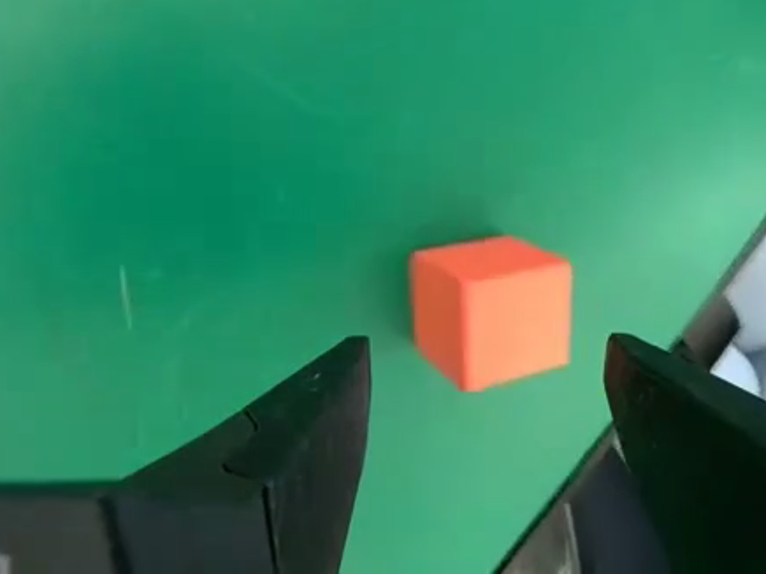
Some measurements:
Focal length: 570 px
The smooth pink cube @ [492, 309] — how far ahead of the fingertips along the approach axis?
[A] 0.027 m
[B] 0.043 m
A

